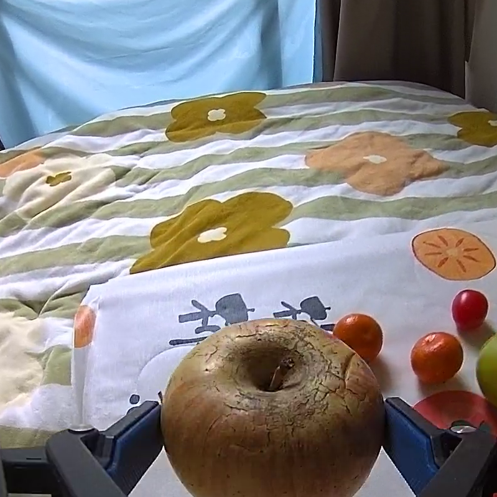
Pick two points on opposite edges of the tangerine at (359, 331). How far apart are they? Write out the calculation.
Real span ~ 3.6 cm
Endpoints: (342, 317), (380, 349)
Apparent span = sqrt((380 - 342)**2 + (349 - 317)**2) = 50 px
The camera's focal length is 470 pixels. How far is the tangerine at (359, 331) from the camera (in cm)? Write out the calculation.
Depth = focal length * real span / apparent span = 470 * 3.6 / 50 = 33.8 cm
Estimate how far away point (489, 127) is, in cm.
104.0
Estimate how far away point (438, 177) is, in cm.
89.8
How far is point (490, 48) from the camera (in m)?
1.236
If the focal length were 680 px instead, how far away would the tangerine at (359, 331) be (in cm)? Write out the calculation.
Depth = focal length * real span / apparent span = 680 * 3.6 / 50 = 49.0 cm
